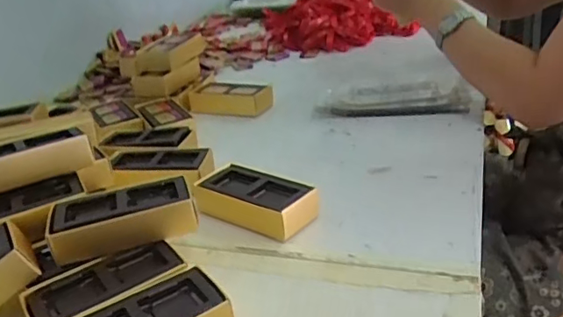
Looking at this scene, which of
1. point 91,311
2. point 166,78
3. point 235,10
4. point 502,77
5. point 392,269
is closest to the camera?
point 91,311

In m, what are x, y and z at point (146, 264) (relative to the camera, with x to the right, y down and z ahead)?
(-0.107, 0.084, 0.436)

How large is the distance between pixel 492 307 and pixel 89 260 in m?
0.546

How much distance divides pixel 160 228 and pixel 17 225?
0.382 ft

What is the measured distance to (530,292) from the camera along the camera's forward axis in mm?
714

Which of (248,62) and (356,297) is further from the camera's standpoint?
(248,62)

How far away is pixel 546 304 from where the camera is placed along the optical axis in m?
0.698

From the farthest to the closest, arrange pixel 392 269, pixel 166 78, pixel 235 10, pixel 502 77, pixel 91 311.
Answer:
pixel 235 10, pixel 166 78, pixel 502 77, pixel 392 269, pixel 91 311

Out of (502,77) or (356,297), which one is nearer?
(356,297)

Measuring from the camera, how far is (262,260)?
0.477 metres

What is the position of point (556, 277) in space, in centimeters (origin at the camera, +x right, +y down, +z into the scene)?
(35.5, 15.3, 70.9)

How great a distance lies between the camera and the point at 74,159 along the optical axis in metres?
0.517

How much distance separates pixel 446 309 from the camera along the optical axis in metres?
0.396

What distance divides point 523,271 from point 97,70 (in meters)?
0.799

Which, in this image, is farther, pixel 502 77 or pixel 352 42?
pixel 352 42

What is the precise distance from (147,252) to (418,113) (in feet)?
1.395

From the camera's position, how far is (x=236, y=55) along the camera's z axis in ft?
3.648

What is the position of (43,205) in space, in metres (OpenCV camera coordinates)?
(-0.201, 0.040, 0.464)

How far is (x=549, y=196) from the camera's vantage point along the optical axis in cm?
75.8

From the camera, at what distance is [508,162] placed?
3.135ft

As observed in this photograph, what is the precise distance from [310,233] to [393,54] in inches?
24.03

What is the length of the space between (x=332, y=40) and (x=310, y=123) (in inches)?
16.68

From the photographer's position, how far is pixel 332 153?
25.88 inches
